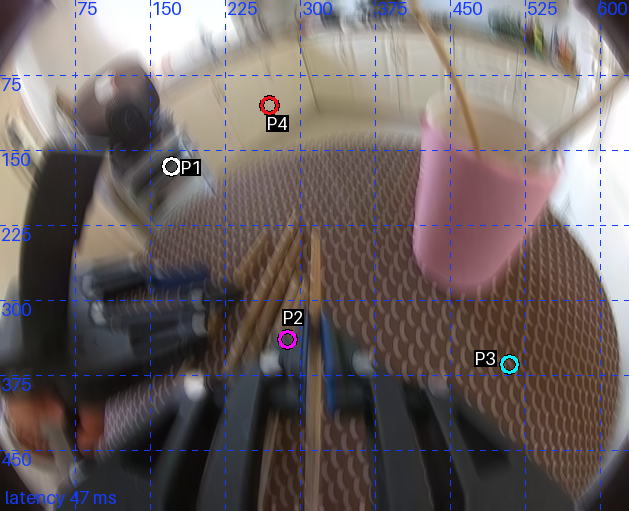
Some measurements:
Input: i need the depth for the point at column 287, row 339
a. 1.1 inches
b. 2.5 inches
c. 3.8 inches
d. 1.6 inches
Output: c
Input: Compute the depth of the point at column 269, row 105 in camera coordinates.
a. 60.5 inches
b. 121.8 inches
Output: a
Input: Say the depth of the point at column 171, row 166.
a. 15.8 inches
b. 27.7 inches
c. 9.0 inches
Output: b
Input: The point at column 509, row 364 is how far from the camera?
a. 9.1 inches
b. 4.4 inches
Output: b
